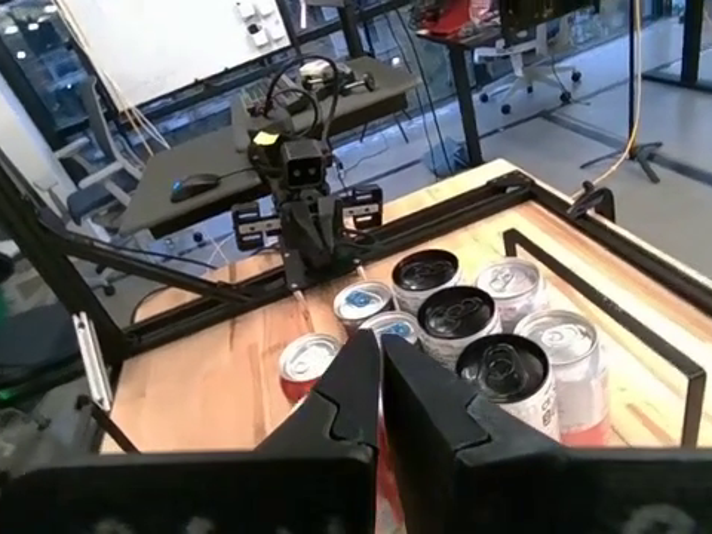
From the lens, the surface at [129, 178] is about 284 centimeters away.
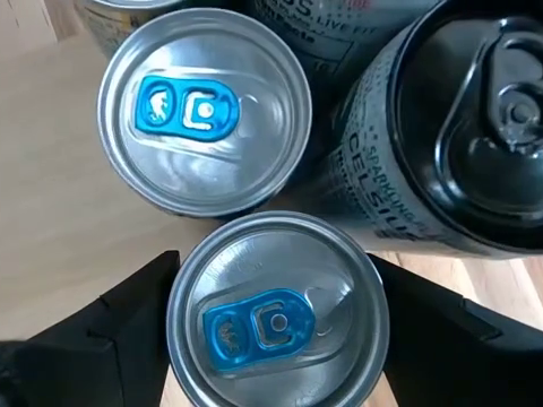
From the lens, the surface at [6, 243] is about 20 centimeters away.
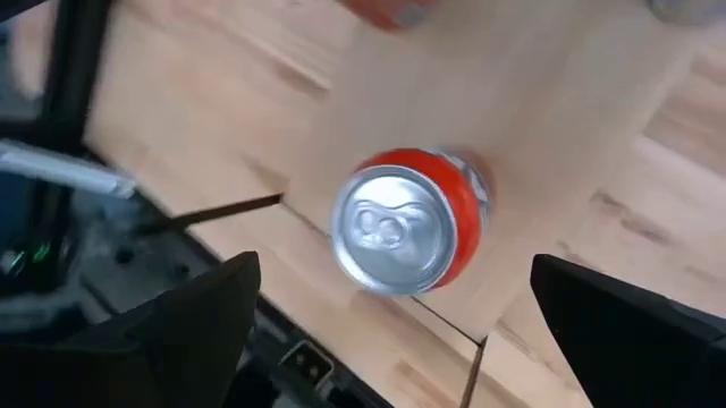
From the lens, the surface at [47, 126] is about 46 centimeters away.
